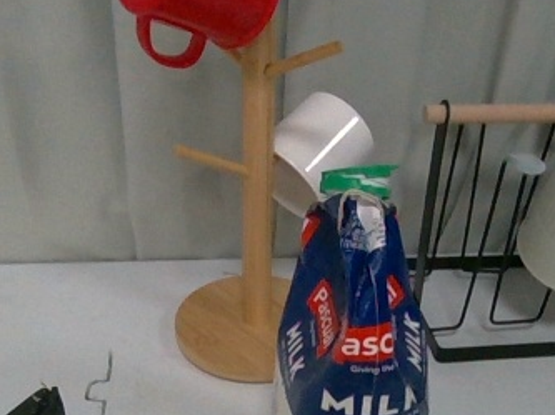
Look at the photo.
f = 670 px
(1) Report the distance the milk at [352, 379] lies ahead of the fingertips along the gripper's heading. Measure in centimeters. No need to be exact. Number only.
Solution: 13
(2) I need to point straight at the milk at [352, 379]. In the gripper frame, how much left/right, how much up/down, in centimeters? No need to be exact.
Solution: right: 3, down: 11
